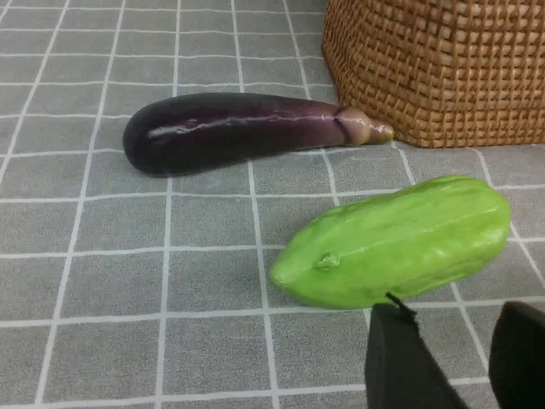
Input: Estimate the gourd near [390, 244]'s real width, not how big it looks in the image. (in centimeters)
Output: 4.8 cm.
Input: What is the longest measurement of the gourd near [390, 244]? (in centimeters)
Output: 11.6 cm.
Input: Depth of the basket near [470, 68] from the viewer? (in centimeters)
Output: 30.1 cm.
